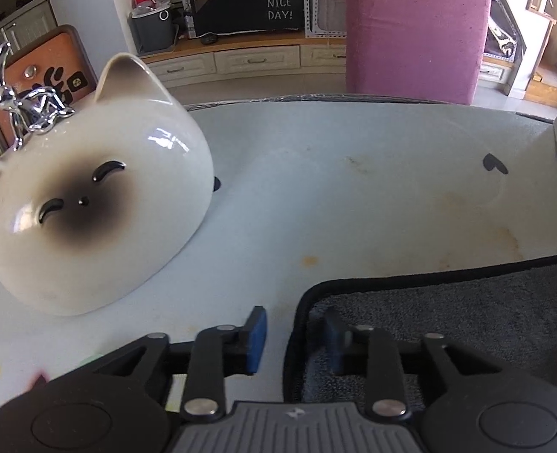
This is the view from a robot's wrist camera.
Operator: the depth at point (225,12)? Round it. Reply in plain English.
Robot: About 1.5 m from the camera.
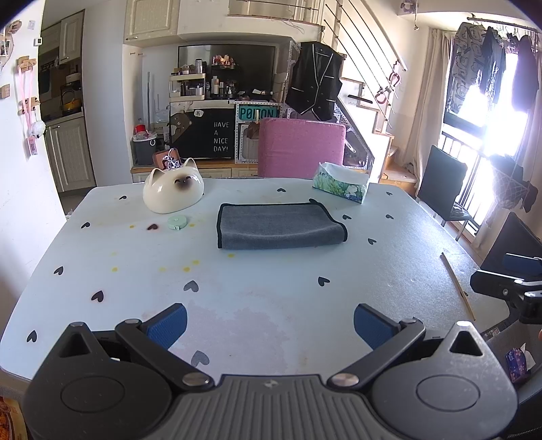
Operator: the depth at point (135,217)? Round it. Reply in plain English.
Robot: About 0.6 m from the camera.
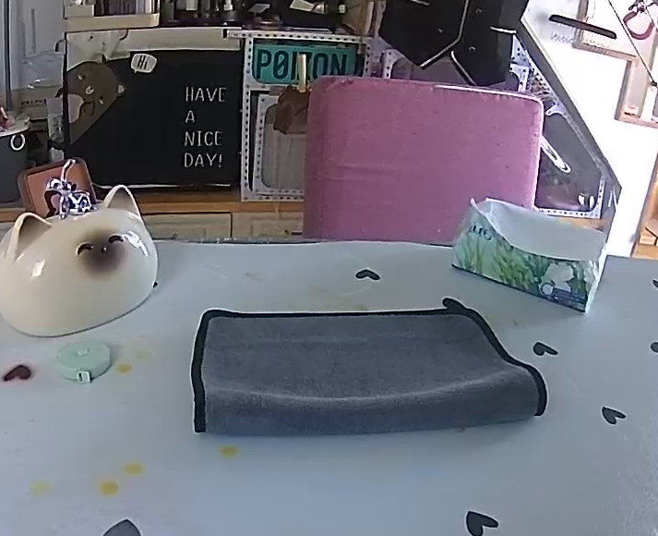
Operator: the depth at point (260,225)? Round it. Reply in plain English.
Robot: About 2.4 m from the camera.
